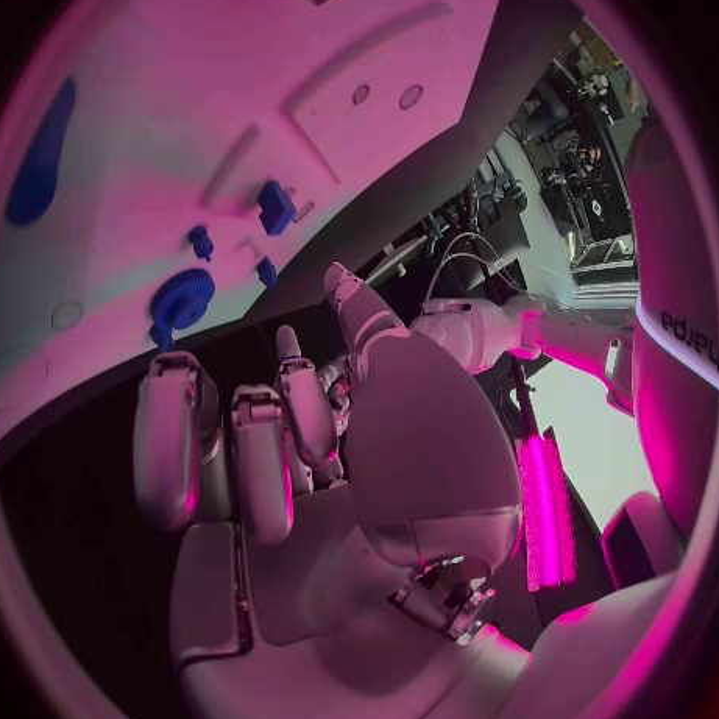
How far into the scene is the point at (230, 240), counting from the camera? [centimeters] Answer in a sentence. The camera sees the point at (230, 240) at a depth of 14.4 centimetres.
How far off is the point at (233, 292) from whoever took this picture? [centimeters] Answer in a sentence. Along the camera's viewing axis, the point at (233, 292) is 22.2 centimetres out.
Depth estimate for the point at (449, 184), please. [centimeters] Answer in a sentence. The distance between the lens and the point at (449, 184) is 40.8 centimetres.
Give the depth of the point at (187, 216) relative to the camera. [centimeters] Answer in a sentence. In this image, the depth of the point at (187, 216) is roughly 9.1 centimetres.
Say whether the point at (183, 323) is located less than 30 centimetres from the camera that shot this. yes
